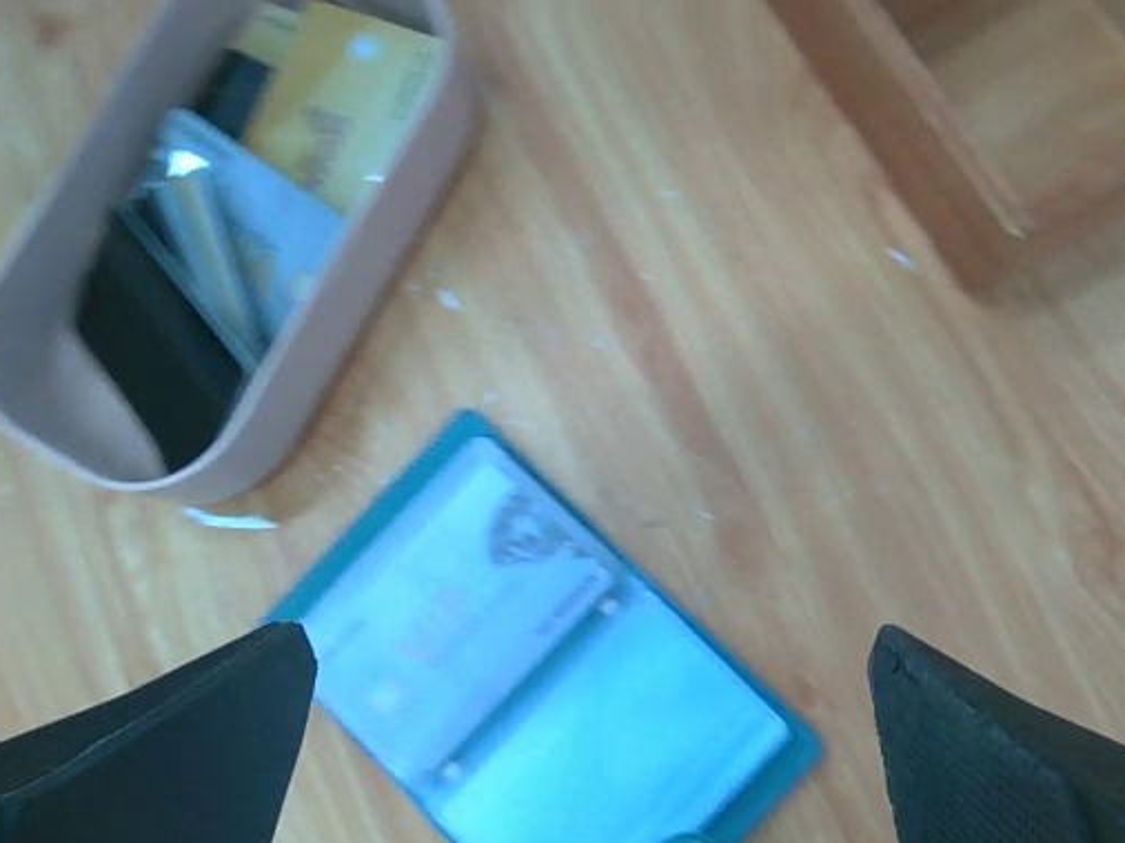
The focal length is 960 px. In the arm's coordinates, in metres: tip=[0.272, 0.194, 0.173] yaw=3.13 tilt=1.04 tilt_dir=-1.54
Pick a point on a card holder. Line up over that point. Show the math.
Card holder: at (569, 726)
Going straight down, the gripper lands at: (635, 669)
Offset right in the picture ~ -0.020 m
Offset up in the picture ~ -0.017 m
Picture right, in the arm's axes = (cos(yaw), sin(yaw)) = (cos(3.13), sin(3.13)) = (-1.000, 0.012)
Picture up, in the arm's axes = (-sin(yaw), cos(yaw)) = (-0.012, -1.000)
Move = offset right * picture right + offset up * picture up = -0.020 * (-1.000, 0.012) + (-0.017) * (-0.012, -1.000) = (0.020, 0.017) m
New position = tip + move = (0.272, 0.194) + (0.020, 0.017) = (0.292, 0.211) m
Length of the move = sqrt(0.020**2 + 0.017**2) = 0.026 m
Lined up before moving (within 0.02 m)? 0.026 >= 0.02, so no
